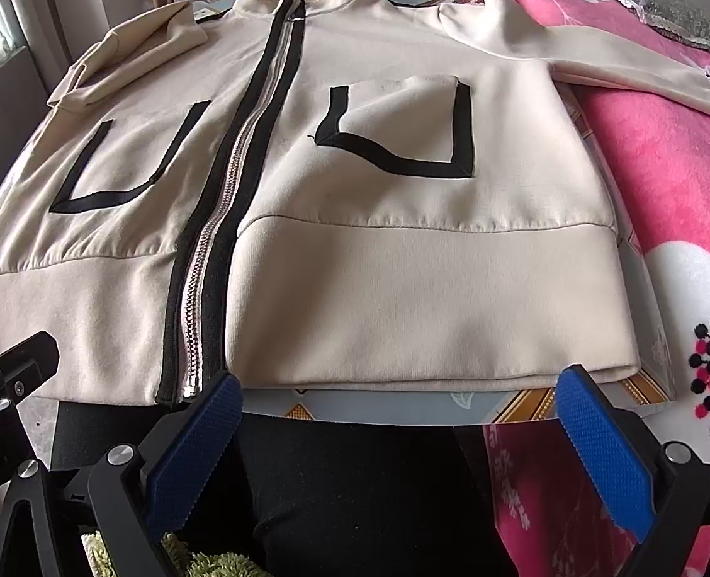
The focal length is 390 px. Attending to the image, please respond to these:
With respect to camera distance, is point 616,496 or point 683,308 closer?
point 616,496

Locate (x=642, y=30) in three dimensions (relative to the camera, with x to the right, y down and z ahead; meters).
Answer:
(0.494, -0.452, 0.424)

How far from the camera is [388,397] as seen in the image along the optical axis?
0.17 meters

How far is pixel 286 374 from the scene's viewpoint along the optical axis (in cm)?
17.2

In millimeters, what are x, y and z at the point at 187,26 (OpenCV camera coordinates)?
(-221, -320, 372)

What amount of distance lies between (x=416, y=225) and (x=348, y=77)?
0.559 ft

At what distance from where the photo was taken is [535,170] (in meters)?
0.23

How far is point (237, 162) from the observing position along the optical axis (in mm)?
251

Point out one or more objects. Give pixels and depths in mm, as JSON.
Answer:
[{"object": "cream zip-up jacket", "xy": [401, 203], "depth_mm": 221}]

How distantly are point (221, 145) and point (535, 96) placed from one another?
250 millimetres

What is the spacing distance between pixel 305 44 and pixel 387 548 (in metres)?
0.43

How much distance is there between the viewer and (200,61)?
341 millimetres

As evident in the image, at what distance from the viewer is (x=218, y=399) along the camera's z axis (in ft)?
0.32

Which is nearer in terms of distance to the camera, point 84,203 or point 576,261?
point 576,261

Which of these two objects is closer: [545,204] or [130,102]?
[545,204]

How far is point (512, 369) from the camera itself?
0.548ft

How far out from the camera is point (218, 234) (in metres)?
0.21

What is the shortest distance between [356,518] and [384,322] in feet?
0.42
